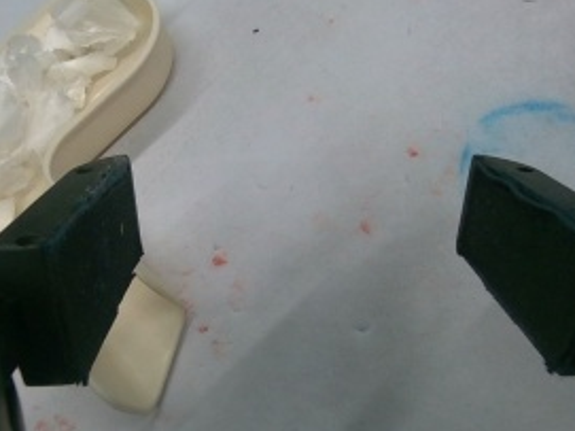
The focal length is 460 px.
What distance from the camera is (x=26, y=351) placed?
0.07 m

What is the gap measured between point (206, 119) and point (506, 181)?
110 millimetres

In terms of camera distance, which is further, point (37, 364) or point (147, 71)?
point (147, 71)

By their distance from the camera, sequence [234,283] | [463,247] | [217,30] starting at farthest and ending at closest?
[217,30] > [234,283] > [463,247]

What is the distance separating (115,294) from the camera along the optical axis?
94 millimetres

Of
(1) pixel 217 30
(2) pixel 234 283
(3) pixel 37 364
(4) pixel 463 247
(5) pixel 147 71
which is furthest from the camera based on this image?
(1) pixel 217 30

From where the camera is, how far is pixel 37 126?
0.523ft

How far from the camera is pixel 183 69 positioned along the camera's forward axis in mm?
184

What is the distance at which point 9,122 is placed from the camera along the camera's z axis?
0.509ft

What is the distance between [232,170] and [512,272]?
9.5 cm

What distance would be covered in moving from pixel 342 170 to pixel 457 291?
5.0cm

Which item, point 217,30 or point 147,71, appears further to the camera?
point 217,30

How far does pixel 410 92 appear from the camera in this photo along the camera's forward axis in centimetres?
15.6

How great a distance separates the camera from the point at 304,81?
16.7 cm

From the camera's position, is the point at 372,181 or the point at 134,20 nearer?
the point at 372,181

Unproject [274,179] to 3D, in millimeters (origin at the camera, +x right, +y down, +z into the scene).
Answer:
(-4, -12, 152)

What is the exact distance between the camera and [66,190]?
0.293 ft

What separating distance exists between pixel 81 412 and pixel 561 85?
175 mm

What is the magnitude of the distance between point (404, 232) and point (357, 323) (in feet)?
0.10

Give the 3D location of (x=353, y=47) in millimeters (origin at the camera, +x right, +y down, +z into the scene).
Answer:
(24, -62, 170)

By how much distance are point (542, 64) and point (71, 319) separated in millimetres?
154

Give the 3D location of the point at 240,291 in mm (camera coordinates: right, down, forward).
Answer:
(-14, 23, 137)

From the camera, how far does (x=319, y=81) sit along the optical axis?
0.544 ft
